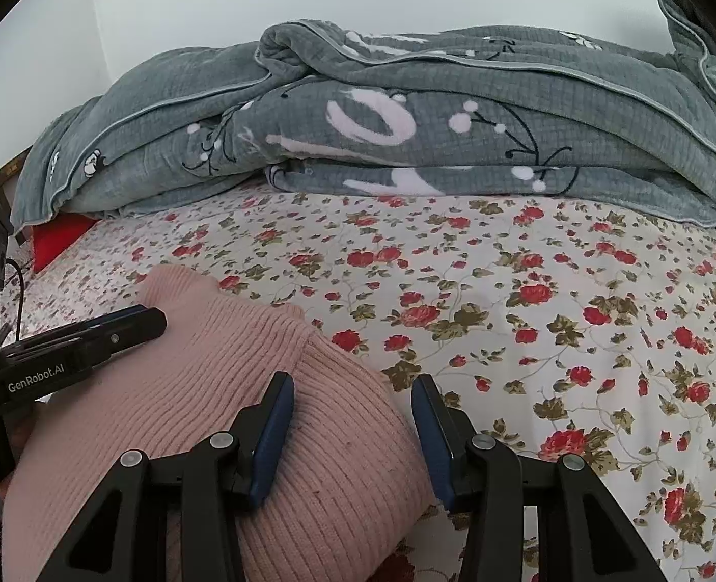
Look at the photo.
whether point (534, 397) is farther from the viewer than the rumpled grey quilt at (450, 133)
no

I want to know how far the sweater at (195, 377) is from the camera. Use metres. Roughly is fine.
approximately 0.13 m

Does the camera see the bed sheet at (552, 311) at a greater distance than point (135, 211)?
no

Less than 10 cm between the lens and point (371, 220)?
no

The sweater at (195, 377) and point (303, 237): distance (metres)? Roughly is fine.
approximately 0.19 m

